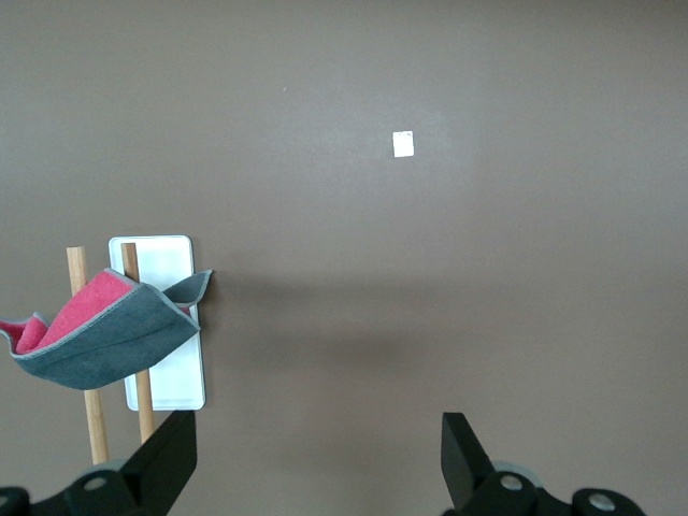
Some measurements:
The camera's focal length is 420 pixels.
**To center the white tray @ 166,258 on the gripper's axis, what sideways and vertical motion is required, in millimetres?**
229 to the left, 34 up

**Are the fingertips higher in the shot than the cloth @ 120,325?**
no

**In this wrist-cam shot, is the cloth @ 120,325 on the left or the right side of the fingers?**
left

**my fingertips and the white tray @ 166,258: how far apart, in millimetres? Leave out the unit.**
450

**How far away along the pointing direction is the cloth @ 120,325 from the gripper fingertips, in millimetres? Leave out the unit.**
249

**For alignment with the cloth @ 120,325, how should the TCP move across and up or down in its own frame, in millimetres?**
217 to the left, 22 down

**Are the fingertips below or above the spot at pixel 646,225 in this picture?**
below

